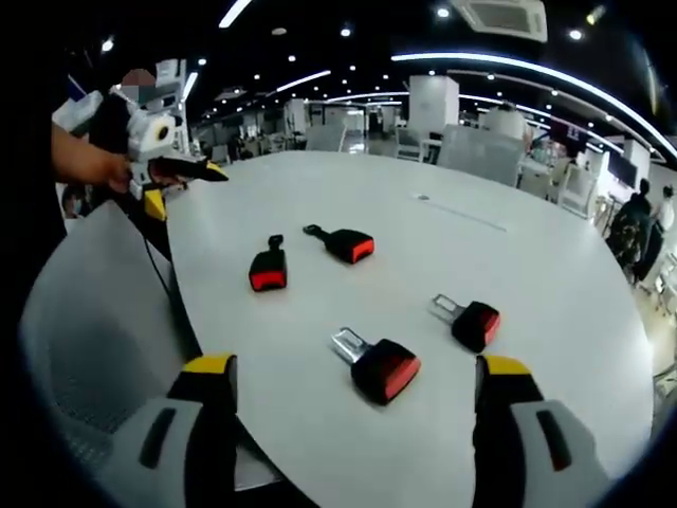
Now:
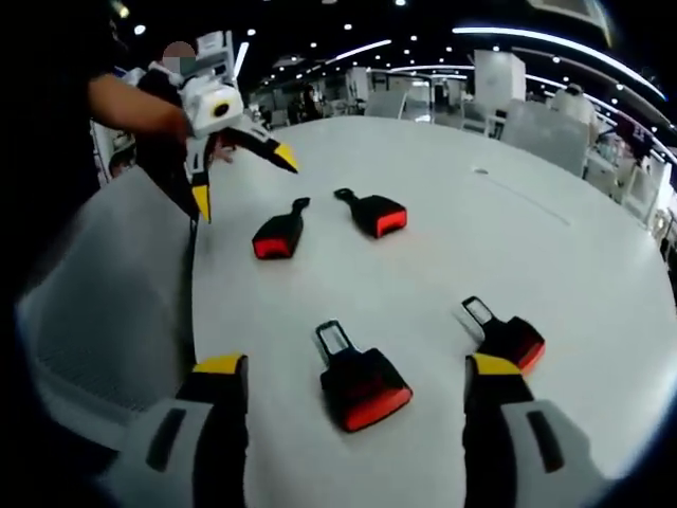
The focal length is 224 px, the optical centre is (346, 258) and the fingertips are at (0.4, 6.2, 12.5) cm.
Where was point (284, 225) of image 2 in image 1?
[275, 260]
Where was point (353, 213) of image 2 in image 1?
[327, 245]
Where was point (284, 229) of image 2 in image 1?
[276, 263]
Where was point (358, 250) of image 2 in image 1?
[339, 274]
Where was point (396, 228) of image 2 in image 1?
[366, 254]
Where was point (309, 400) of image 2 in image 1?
[342, 390]
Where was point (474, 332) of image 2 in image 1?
[445, 319]
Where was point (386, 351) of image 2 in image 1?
[392, 339]
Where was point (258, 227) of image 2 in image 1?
[249, 263]
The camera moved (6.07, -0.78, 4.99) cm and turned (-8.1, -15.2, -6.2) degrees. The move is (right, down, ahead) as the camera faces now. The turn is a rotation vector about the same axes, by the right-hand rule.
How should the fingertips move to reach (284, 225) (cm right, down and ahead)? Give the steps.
Match in image 1: (275, 260)
Lens distortion: small
Without the rotation = (275, 260) rotated by (8.1, 15.2, 6.2) degrees = (338, 224)
Disparity in x = 338 - 284 = 54 px
Pixels from centre = 338 - 346 = -8 px
Depth = (focal length · move right - pixels from centre · move ahead) / disparity = (224 · 6.07 - (-8) · 4.99) / 54 = (1359.68 - (-39.92)) / 54 = 1399.6 / 54 = 25.9 cm
Right of the camera ≈ -7.4 cm
Down from the camera ≈ -3.9 cm
Offset = (right, down, depth) - fingertips = (-7.4, -3.9, 25.9) - (0.4, 6.2, 12.5) = (-7.8, -10.1, 13.4) cm
Is that point where the fingertips would close? no
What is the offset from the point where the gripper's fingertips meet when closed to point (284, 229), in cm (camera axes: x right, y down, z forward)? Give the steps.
Match in image 1: (276, 263)
Lens distortion: small
Without the rotation = (276, 263) rotated by (8.1, 15.2, 6.2) degrees = (339, 227)
Disparity in x = 339 - 284 = 55 px
Pixels from centre = 339 - 346 = -7 px
Depth = (focal length · move right - pixels from centre · move ahead) / disparity = (224 · 6.07 - (-7) · 4.99) / 55 = (1359.68 - (-34.93)) / 55 = 1394.61 / 55 = 25.4 cm
Right of the camera ≈ -7.3 cm
Down from the camera ≈ -3.5 cm
Offset = (right, down, depth) - fingertips = (-7.3, -3.5, 25.4) - (0.4, 6.2, 12.5) = (-7.7, -9.7, 12.9) cm
Is that point where the fingertips would close? no
